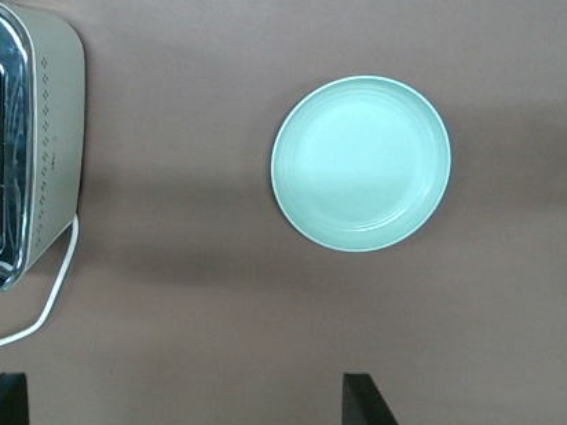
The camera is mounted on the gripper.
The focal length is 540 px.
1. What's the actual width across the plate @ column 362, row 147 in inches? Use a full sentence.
Edge to edge, the plate @ column 362, row 147 spans 7.9 in.
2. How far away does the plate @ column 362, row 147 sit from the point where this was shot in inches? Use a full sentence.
Measured from the camera, the plate @ column 362, row 147 is 23.7 in away.
